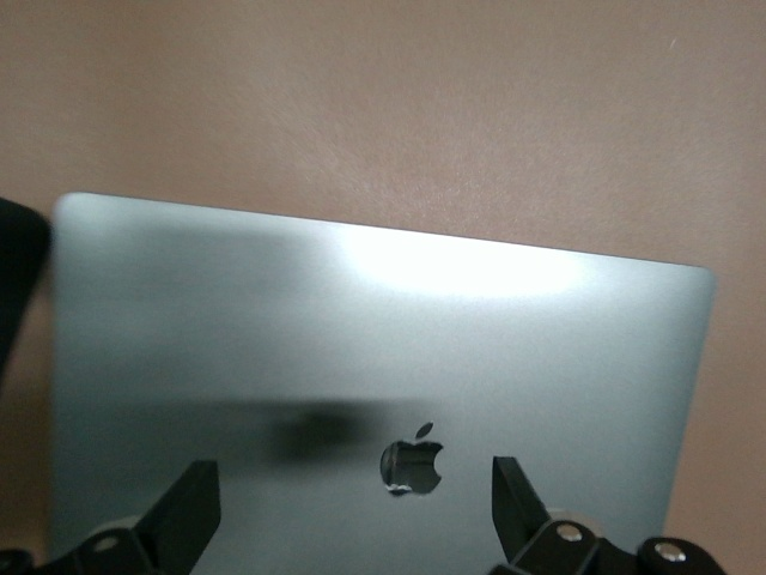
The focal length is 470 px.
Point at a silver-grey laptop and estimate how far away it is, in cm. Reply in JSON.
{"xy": [291, 350], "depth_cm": 20.3}
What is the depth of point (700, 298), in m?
0.242
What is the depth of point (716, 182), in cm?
24.0
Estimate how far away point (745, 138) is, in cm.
23.9
